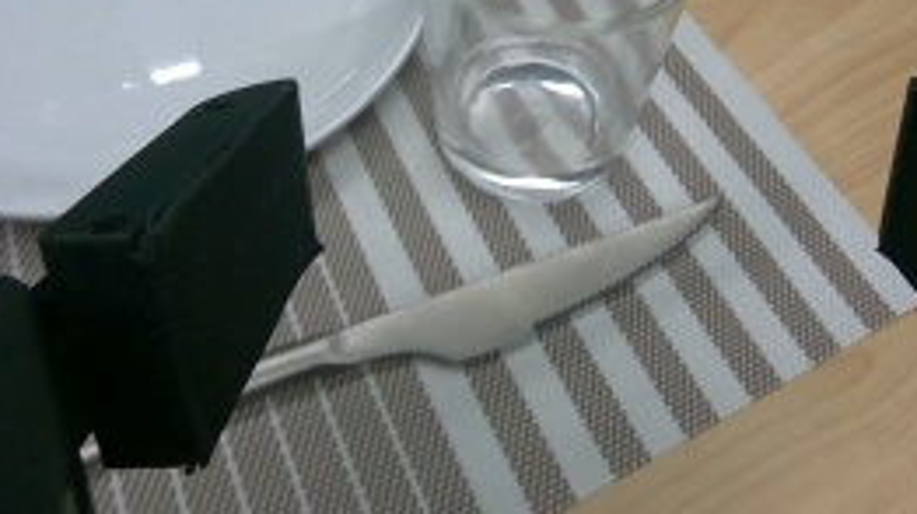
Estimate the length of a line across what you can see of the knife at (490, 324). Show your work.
Physical span ≈ 2.2 cm
Opposite edges: (474, 280), (500, 353)
Span in the image = √((500 − 474)² + (353 − 280)²) = 77 px
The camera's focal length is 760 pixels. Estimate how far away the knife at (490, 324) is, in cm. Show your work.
Distance from the camera = focal length × physical span / span in the image = 760 × 2.2 / 77 = 21.7 cm
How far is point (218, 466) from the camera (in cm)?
18.8
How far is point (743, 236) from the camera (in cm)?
24.4
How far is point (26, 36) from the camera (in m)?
0.257
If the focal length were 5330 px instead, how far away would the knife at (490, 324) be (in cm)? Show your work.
Distance from the camera = focal length × physical span / span in the image = 5330 × 2.2 / 77 = 152.3 cm
